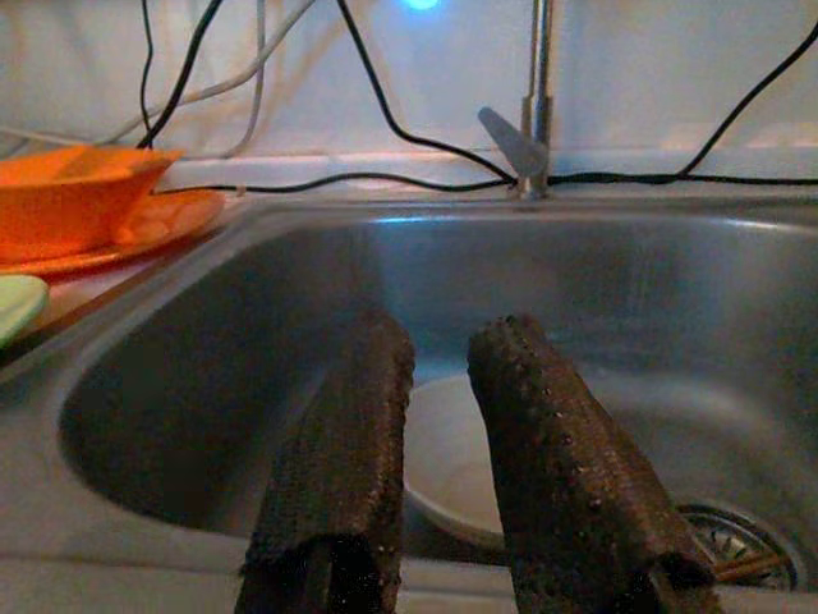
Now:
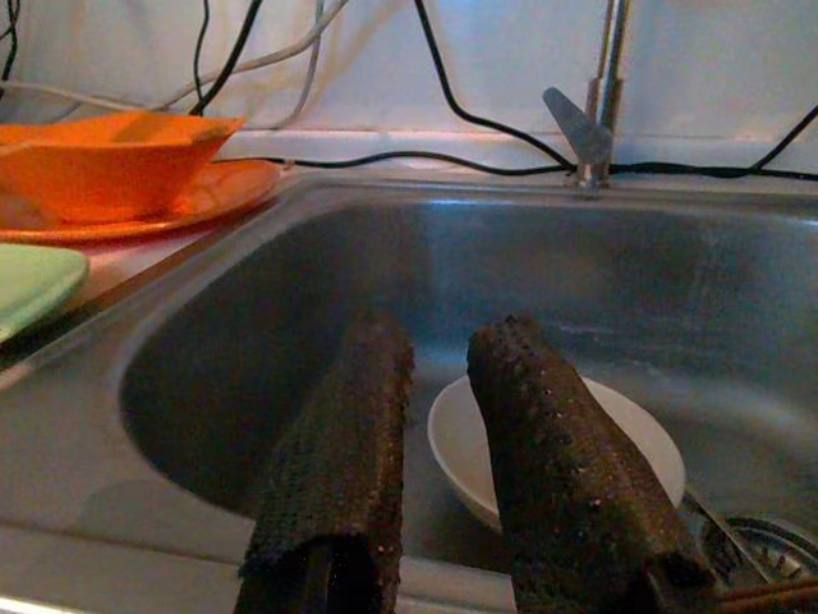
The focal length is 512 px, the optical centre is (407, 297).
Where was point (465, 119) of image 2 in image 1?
[408, 140]
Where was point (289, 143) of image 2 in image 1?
[241, 171]
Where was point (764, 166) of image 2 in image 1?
[690, 172]
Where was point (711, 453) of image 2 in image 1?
[660, 445]
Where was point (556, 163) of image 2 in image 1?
[498, 177]
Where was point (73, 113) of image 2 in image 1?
[20, 150]
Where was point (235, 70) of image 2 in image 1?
[181, 102]
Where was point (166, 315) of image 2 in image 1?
[111, 343]
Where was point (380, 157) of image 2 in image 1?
[329, 180]
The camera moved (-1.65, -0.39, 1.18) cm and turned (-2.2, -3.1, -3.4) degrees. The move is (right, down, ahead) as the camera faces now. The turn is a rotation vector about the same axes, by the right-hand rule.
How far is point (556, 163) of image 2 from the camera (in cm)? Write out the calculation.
In image 1: (498, 177)
Lens distortion: small
Corrected for the turn = (498, 177) rotated by (2.2, 3.1, 3.4) degrees = (536, 161)
Parallax in x = 536 − 556 = -20 px
Pixels from centre = 536 − 407 = 129 px
Depth = (focal length × move right − pixels from centre × move ahead) / parallax = (512 × (-1.65) − 129 × 1.18) / (-20) = (-844.8 − 152.22) / (-20) = -997.02 / (-20) = 49.9 cm
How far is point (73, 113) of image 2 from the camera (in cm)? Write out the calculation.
In image 1: (20, 150)
Lens distortion: small
Corrected for the turn = (20, 150) rotated by (2.2, 3.1, 3.4) degrees = (67, 113)
Parallax in x = 67 − 73 = -6 px, too small to triangulate
Depth ≈ 58.2 cm
